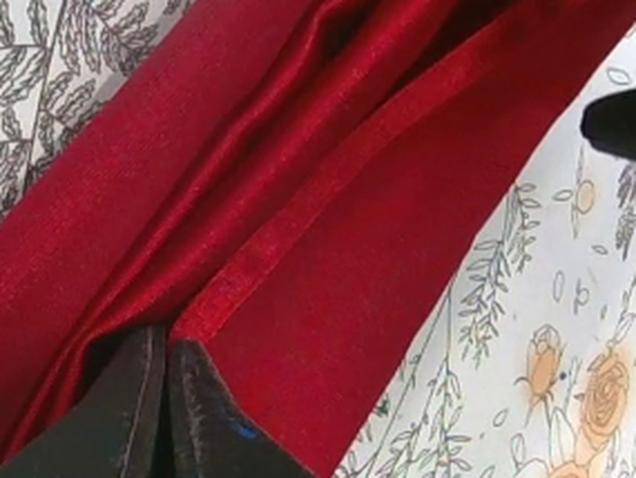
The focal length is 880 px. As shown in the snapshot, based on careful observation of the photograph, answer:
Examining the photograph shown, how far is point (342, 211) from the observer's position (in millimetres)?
170

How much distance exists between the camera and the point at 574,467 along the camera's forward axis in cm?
26.9

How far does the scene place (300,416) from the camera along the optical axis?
173mm

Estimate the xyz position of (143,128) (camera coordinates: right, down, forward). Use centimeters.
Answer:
(-2.8, -1.8, 13.8)

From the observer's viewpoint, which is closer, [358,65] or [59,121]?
[59,121]

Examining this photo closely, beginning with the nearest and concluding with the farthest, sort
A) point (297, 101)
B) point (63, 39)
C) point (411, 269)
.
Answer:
point (63, 39) < point (297, 101) < point (411, 269)

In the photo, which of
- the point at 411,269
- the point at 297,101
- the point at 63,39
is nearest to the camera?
the point at 63,39

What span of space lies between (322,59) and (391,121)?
1.9cm

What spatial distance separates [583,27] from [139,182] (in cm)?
10.9

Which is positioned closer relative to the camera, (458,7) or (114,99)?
(114,99)

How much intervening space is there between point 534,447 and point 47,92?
17.4cm

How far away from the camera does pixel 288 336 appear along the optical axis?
0.17m

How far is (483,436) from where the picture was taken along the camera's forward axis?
23.3 cm

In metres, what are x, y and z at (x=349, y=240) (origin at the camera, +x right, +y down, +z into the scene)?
(0.005, 0.000, 0.173)

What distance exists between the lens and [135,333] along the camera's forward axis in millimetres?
140

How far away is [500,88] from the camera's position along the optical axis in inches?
7.43

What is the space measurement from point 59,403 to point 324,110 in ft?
0.22

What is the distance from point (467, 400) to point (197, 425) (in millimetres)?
138

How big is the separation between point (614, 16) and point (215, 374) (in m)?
0.13

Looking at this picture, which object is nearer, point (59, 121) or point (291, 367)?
point (59, 121)

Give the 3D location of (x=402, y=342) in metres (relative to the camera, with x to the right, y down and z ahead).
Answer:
(0.017, 0.022, 0.187)

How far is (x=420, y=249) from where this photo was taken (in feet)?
0.61

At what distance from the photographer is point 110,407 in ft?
0.34
